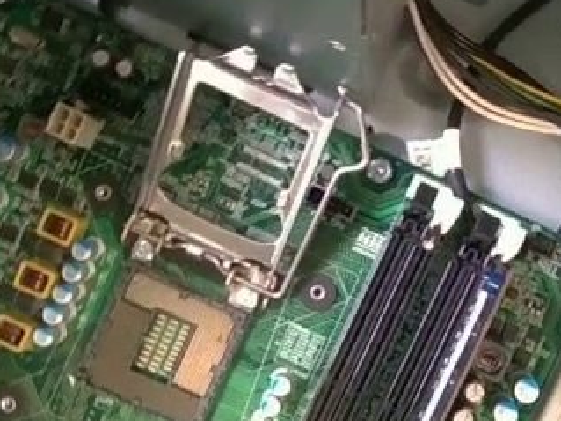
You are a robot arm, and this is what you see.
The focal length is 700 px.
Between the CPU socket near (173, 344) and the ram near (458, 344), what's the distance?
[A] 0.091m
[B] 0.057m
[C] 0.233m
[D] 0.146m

[A] 0.091m

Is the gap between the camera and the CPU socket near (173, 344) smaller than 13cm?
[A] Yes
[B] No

[B] No

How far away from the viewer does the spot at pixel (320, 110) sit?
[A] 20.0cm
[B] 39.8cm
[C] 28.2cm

[A] 20.0cm

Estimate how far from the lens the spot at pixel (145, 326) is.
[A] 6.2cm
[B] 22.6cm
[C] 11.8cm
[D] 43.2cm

[B] 22.6cm

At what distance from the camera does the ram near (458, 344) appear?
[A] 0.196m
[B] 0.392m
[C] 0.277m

[A] 0.196m

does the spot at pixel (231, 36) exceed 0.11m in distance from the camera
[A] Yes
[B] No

[A] Yes

